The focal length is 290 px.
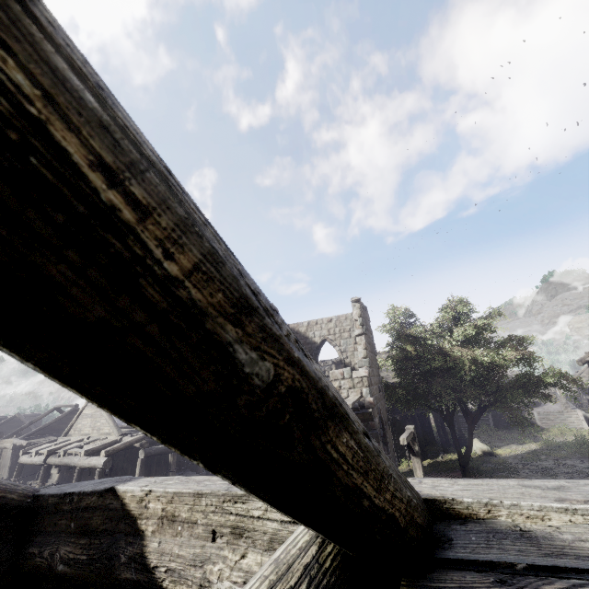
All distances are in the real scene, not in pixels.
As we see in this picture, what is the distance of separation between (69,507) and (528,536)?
4.09 meters

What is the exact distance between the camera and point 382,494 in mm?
1020

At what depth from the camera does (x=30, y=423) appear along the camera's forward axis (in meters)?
31.8

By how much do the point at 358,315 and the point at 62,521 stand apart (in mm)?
13073

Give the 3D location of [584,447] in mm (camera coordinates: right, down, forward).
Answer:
(19673, 10382, 19953)

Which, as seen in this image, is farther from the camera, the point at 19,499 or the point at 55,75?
the point at 19,499

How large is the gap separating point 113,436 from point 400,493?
2480cm

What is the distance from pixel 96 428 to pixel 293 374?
27553 millimetres

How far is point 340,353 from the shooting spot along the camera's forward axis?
18.7 meters

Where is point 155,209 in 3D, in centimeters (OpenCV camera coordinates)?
(-21, -13, 45)

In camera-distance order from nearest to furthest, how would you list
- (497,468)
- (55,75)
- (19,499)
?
(55,75), (19,499), (497,468)

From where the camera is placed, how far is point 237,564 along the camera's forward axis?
2.12 m

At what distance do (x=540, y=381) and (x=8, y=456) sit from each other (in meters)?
42.2

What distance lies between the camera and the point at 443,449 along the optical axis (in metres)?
25.6

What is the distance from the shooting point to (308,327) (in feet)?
65.7

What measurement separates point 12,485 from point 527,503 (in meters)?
5.11

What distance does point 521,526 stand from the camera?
141 centimetres

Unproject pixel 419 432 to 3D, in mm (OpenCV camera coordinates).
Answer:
(10685, 11789, 25234)

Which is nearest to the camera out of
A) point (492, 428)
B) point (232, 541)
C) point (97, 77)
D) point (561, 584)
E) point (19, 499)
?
point (97, 77)

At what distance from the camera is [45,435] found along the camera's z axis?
94.6ft

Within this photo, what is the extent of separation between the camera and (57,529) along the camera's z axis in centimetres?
320

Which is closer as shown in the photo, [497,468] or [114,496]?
[114,496]

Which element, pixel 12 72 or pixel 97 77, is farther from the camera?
pixel 97 77
